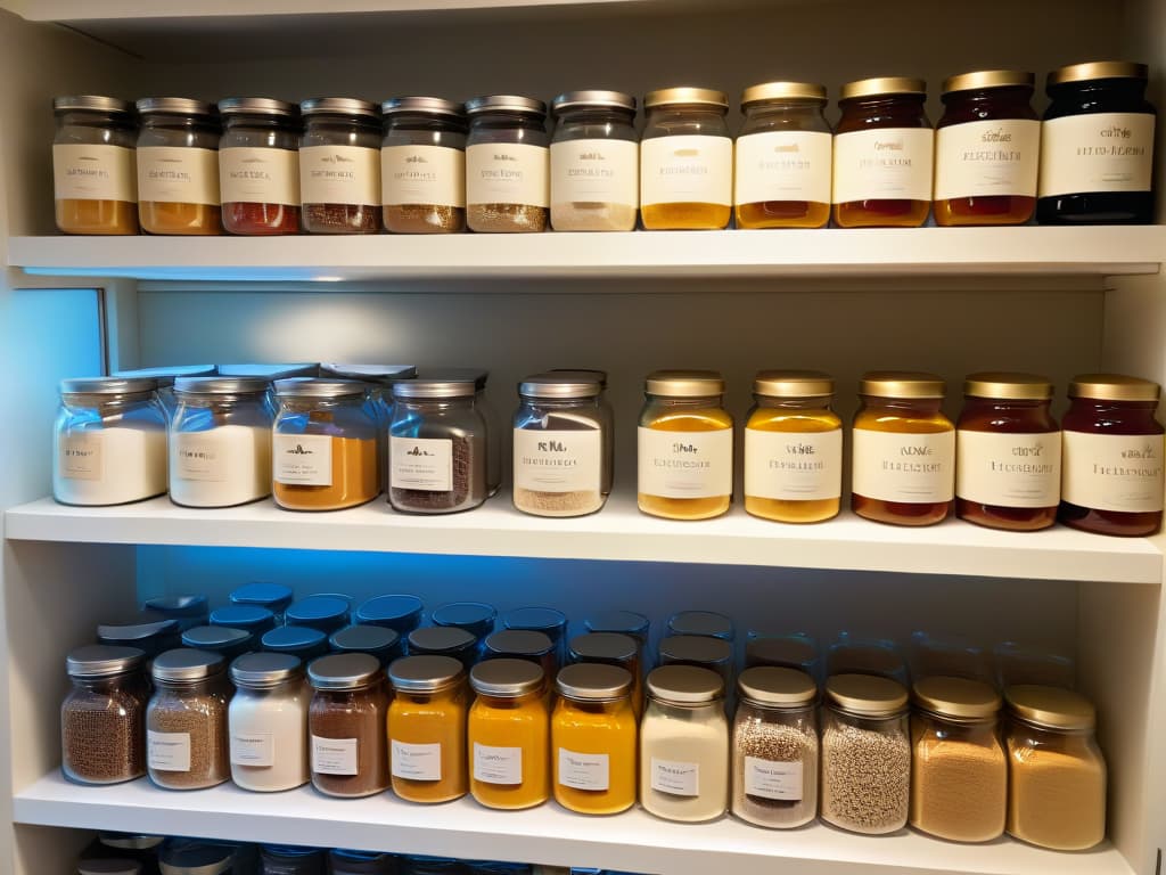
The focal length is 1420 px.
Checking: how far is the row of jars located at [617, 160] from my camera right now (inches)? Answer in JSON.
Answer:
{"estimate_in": 41.2}
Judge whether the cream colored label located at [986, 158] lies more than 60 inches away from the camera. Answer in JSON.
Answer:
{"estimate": false}
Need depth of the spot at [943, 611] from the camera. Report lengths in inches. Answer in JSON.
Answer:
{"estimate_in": 49.1}
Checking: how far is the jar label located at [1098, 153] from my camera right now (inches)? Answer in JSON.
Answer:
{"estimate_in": 39.4}
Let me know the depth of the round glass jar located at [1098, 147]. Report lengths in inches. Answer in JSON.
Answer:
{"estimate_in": 39.4}
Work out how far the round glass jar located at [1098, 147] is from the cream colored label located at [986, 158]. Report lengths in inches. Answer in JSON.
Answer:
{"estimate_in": 3.0}
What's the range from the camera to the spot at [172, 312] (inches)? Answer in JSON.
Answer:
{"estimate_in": 52.6}
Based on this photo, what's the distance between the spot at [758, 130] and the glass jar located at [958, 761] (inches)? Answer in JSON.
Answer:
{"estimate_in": 19.3}
